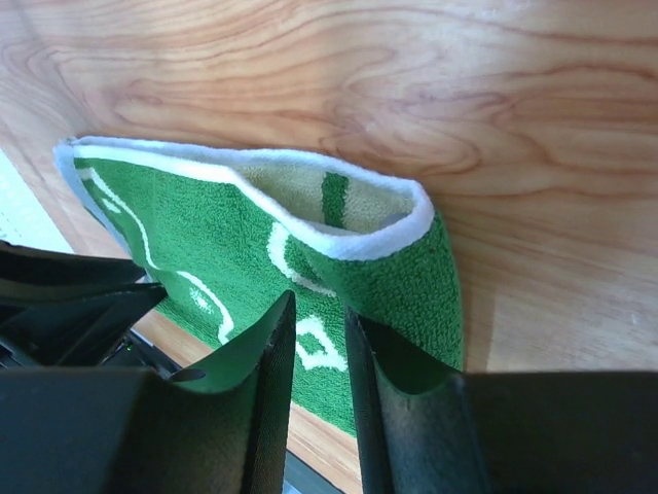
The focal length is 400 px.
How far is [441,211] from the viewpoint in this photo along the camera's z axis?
103mm

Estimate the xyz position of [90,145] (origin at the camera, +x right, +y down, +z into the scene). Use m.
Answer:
(-0.120, -0.051, 0.203)

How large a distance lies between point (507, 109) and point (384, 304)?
5.5cm

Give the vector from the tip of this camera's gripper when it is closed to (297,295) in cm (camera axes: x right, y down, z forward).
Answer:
(-0.9, -0.1, 0.2)

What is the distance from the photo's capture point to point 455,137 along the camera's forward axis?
88 mm

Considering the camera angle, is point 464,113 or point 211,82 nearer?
point 464,113

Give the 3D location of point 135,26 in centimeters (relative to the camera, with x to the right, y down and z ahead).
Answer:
(-6.5, -7.6, 13.6)

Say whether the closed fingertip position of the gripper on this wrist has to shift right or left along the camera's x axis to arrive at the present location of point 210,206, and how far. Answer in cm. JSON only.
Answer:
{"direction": "left", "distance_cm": 4.3}

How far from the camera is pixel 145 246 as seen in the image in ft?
0.753

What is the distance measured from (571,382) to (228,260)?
0.151 metres

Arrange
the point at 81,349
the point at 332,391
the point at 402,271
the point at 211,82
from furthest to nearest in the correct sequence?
1. the point at 81,349
2. the point at 332,391
3. the point at 211,82
4. the point at 402,271

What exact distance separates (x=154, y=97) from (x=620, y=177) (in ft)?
0.506

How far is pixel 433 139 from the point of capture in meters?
0.092

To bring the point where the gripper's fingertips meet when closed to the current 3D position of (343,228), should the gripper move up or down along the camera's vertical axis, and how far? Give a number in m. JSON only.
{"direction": "up", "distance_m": 0.025}

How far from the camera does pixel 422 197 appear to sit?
9.9 cm

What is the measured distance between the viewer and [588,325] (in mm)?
96

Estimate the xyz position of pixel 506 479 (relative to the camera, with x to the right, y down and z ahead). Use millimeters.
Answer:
(13, 17, 29)

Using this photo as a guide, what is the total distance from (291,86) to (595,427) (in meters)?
0.102

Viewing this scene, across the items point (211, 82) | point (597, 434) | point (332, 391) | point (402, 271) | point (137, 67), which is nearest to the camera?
point (597, 434)

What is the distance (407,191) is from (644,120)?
4.9 cm

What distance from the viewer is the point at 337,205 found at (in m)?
0.114

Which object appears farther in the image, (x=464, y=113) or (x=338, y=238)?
(x=338, y=238)

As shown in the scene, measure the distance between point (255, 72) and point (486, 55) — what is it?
66mm

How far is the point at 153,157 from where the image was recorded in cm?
16.6

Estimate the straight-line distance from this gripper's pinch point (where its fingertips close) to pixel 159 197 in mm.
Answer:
90

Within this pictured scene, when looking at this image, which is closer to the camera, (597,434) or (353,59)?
(597,434)

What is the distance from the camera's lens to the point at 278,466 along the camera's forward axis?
0.089 m
